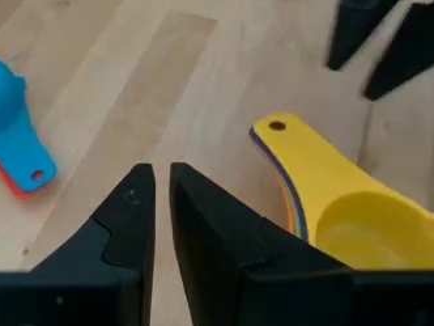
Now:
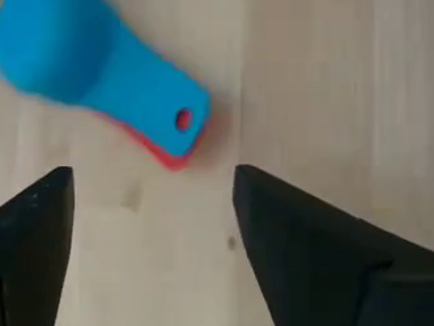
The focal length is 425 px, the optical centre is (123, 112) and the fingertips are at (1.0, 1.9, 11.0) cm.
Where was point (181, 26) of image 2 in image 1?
[56, 130]
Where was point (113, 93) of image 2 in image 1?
[0, 144]
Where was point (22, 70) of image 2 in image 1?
out of view
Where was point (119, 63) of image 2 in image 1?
[12, 131]
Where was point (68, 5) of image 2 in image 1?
[5, 86]
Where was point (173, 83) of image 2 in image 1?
[40, 155]
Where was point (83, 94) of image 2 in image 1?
out of view
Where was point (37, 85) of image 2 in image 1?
out of view
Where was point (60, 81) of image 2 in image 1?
out of view
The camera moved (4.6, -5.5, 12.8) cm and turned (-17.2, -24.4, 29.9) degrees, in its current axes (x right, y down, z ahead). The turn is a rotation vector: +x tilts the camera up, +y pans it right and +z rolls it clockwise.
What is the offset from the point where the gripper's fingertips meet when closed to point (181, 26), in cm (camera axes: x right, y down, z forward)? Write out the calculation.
Same point in image 1: (56, 130)
Lens distortion: small
Without the rotation = (56, 130) rotated by (17.2, 24.4, -29.9) degrees = (218, -13)
Parallax in y = -13 − 26 = -39 px
Pixels from centre = -13 − 112 = -125 px
Depth = (focal length × move down − pixels from centre × move ahead) / parallax = (425 × (-5.5) − (-125) × 12.8) / (-39) = (-2337.5 − (-1600)) / (-39) = -737.5 / (-39) = 18.9 cm
Right of the camera = (x − centre x) × depth / focal length = (181 − 123) × 18.9 / 425 = 2.6 cm
Down from the camera = (y − centre y) × depth / focal length = (26 − 112) × 18.9 / 425 = -3.8 cm
From the fingertips = (right, down, depth) − fingertips = (2.6, -3.8, 18.9) − (1.0, 1.9, 11.0) = (1.6, -5.7, 7.9) cm
Would the fingertips close on that exact spot? no
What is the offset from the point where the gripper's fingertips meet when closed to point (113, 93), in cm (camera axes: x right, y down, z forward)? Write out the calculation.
Same point in image 1: (0, 144)
Lens distortion: small
Without the rotation = (0, 144) rotated by (17.2, 24.4, -29.9) degrees = (176, 29)
Parallax in y = 29 − 93 = -64 px
Pixels from centre = 29 − 112 = -83 px
Depth = (focal length × move down − pixels from centre × move ahead) / parallax = (425 × (-5.5) − (-83) × 12.8) / (-64) = (-2337.5 − (-1062.4)) / (-64) = -1275.1 / (-64) = 19.9 cm
Right of the camera = (x − centre x) × depth / focal length = (113 − 123) × 19.9 / 425 = -0.5 cm
Down from the camera = (y − centre y) × depth / focal length = (93 − 112) × 19.9 / 425 = -0.9 cm
From the fingertips = (right, down, depth) − fingertips = (-0.5, -0.9, 19.9) − (1.0, 1.9, 11.0) = (-1.5, -2.8, 8.9) cm
Would the fingertips close on that exact spot? no
